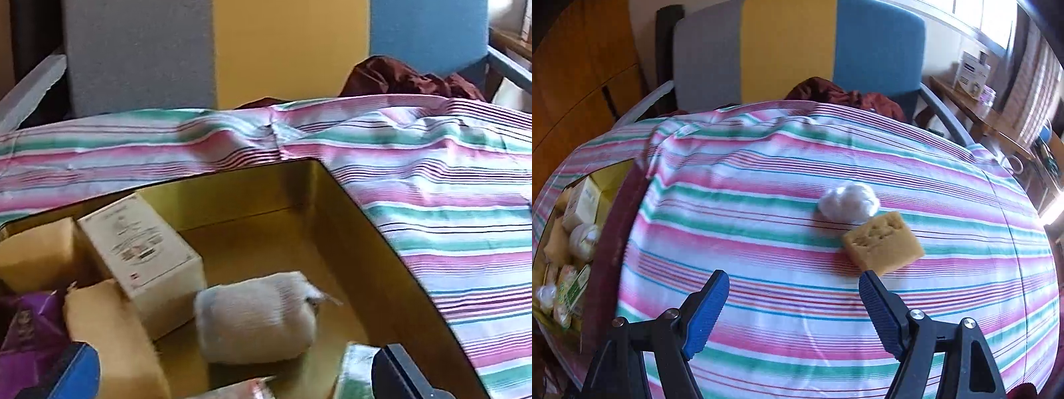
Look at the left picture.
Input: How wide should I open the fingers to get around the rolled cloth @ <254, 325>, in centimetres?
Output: approx. 7 centimetres
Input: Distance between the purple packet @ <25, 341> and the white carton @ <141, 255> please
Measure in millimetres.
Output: approx. 97 millimetres
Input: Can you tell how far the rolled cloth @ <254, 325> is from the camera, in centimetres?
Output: approx. 23 centimetres
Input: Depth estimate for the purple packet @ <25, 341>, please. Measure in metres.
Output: approx. 0.23 metres
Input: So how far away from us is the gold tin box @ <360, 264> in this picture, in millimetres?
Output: approx. 296 millimetres
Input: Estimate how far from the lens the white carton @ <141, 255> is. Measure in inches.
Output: approx. 10 inches
